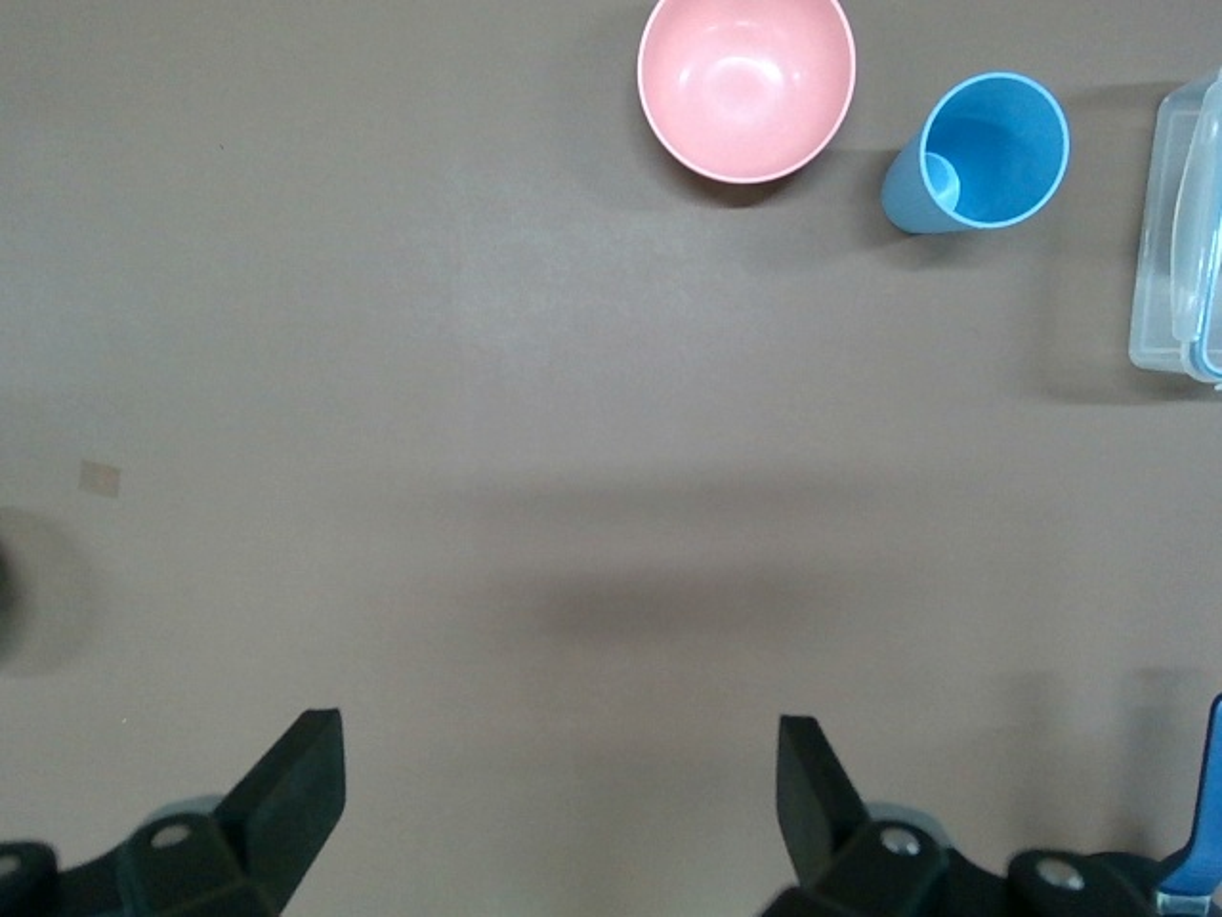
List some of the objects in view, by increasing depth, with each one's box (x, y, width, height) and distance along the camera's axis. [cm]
blue cup: [882, 73, 187, 160]; 46.6 cm
clear plastic container: [1130, 73, 92, 315]; 46.7 cm
pink bowl: [638, 0, 217, 183]; 49.8 cm

